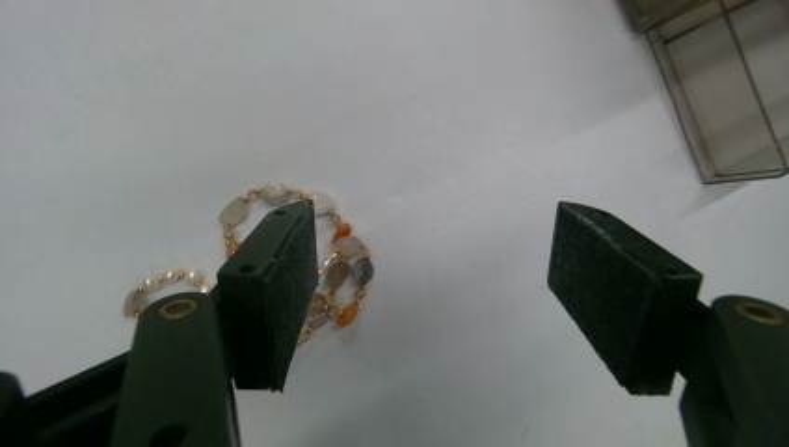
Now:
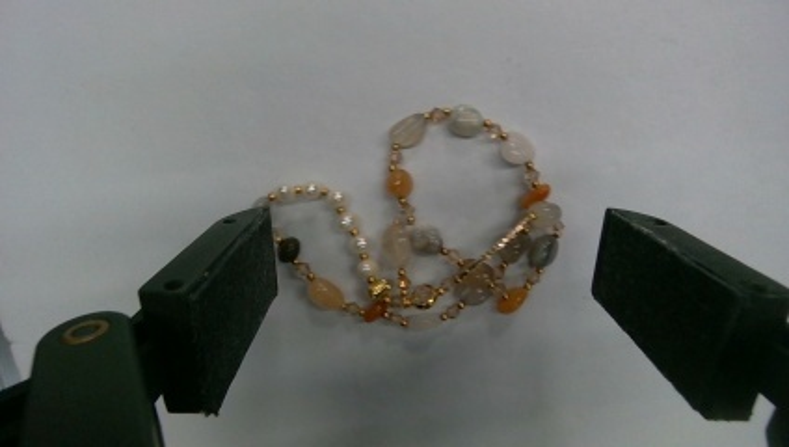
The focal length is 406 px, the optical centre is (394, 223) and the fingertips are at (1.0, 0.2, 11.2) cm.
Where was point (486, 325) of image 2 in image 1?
[337, 338]
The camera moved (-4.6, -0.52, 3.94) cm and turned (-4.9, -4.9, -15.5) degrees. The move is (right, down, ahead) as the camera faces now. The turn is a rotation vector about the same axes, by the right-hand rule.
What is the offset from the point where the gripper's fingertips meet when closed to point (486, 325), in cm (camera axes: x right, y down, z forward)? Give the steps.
Same point in image 1: (337, 338)
Lens distortion: small
Corrected for the turn = (337, 338) rotated by (4.9, 4.9, 15.5) degrees = (349, 287)
Parallax in x = 349 − 486 = -137 px
Pixels from centre = 349 − 394 = -45 px
Depth = (focal length × move right − pixels from centre × move ahead) / parallax = (406 × (-4.6) − (-45) × 3.94) / (-137) = (-1867.6 − (-177.3)) / (-137) = -1690.3 / (-137) = 12.3 cm
Right of the camera = (x − centre x) × depth / focal length = (486 − 394) × 12.3 / 406 = 2.8 cm
Down from the camera = (y − centre y) × depth / focal length = (325 − 223) × 12.3 / 406 = 3.1 cm
Offset = (right, down, depth) − fingertips = (2.8, 3.1, 12.3) − (1.0, 0.2, 11.2) = (1.8, 2.9, 1.1) cm
Between the fingers? no
